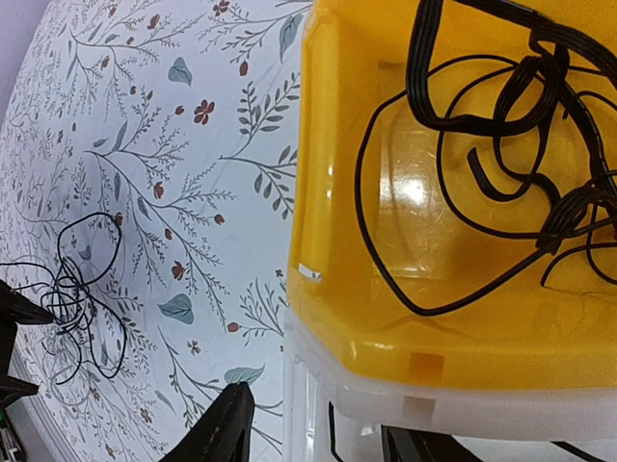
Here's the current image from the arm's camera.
How much larger is the depth of the point at (255, 92) than that of the white bin at (357, 404)?
1. 50 mm 2. 107 mm
2.
what's the real distance the white bin at (357, 404) to the point at (457, 401)
Measure in mm.
22 mm
What is the depth value of the point at (299, 450)?
1. 159 mm 2. 84 mm
1.
Can you see whether the point at (85, 180) or the point at (235, 333) is farther from the camera?
1. the point at (235, 333) 2. the point at (85, 180)
2.
Report the depth value at the point at (457, 401).
1. 34 mm 2. 56 mm
2.
